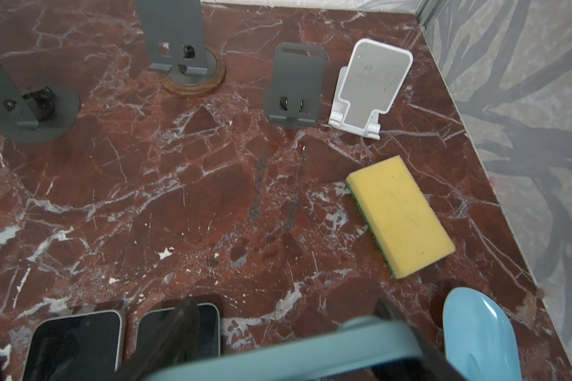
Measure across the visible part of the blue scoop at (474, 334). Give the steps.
Physical size ~ 6.8 cm
Edge pixels: (444, 337), (514, 332)
Size in pixels = sqrt((514 - 444)**2 + (337 - 332)**2) = 70 px
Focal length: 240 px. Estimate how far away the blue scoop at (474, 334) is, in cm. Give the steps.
Distance = focal length * physical size / size in pixels = 240 * 6.8 / 70 = 23.3 cm
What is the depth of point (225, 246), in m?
0.250
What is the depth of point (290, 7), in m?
0.423
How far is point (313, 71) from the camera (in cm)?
26.8
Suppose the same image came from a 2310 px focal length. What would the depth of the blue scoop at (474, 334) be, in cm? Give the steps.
Distance = focal length * physical size / size in pixels = 2310 * 6.8 / 70 = 224.4 cm
